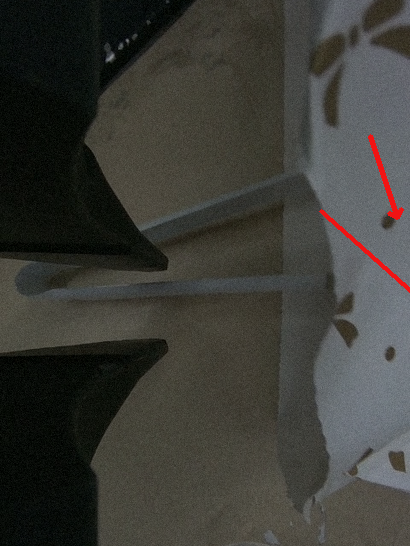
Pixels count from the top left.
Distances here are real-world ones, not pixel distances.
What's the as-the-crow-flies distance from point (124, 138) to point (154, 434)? About 157 mm
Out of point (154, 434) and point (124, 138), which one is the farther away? Point (124, 138)
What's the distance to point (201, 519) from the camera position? About 159 mm
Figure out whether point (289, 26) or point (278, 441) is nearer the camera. Point (278, 441)
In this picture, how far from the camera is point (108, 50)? About 217 mm
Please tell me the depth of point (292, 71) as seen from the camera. About 193 mm
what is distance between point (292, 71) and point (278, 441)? About 179 mm
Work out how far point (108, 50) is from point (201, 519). About 250 mm
